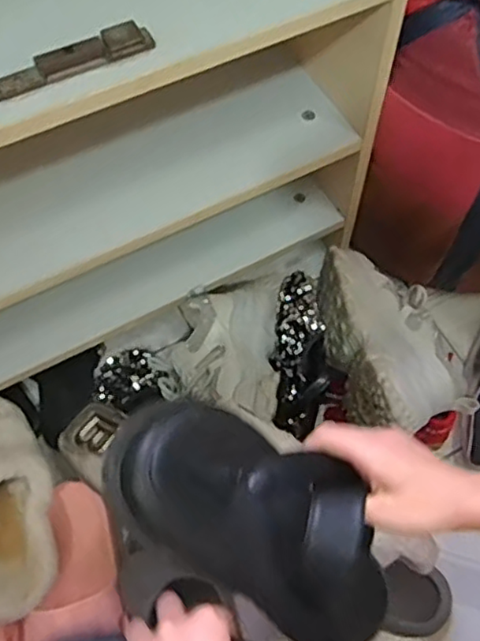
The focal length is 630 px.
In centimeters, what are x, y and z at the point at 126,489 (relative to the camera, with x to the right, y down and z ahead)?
(-7.3, 11.0, 41.2)

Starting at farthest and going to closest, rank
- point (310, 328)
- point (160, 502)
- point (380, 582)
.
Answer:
point (310, 328)
point (380, 582)
point (160, 502)

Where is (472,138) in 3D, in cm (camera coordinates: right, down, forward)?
(23.0, -17.8, 62.6)

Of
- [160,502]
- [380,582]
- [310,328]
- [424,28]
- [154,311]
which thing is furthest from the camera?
[154,311]

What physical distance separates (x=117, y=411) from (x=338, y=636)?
37.4 centimetres

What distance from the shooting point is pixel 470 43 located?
1.916 ft

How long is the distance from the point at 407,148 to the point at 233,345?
29.1cm

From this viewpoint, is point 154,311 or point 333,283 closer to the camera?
point 333,283

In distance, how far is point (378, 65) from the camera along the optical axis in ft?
2.130

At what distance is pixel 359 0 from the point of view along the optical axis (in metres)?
0.546

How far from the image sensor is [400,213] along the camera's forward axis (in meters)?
0.789

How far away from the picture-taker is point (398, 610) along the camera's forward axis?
66.4 cm

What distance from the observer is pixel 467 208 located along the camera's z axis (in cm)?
69.2

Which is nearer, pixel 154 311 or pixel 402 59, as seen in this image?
pixel 402 59

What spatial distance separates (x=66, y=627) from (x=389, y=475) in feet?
1.208

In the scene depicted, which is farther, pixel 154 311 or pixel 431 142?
pixel 154 311

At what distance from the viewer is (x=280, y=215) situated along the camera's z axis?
2.876ft

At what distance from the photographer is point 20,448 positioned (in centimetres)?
69.0

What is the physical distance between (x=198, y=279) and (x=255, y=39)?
0.406 m

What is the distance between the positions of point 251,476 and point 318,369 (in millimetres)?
367

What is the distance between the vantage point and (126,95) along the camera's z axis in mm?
512

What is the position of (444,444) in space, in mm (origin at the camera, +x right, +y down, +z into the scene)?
(255, 154, 767)

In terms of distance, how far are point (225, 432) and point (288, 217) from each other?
48.3 cm
